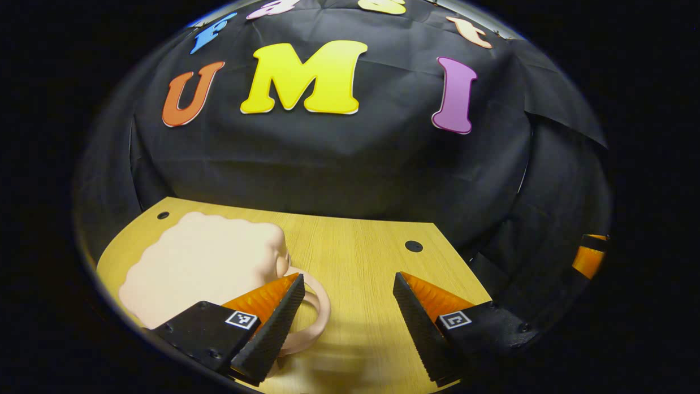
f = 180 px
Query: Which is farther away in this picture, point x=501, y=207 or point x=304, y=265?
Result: point x=501, y=207
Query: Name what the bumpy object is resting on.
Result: The wooden table
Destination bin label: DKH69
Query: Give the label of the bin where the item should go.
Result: DKH69
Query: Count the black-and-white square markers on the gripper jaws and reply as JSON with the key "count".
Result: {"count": 2}
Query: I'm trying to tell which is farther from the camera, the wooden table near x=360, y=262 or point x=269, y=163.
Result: point x=269, y=163
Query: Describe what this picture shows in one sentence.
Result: A fisheye view shows a two-jawed gripper over a wooden table with a bumpy pale pink object that has a curved handle, in front of a black cloth with colourful letters reading "Fast UMI".
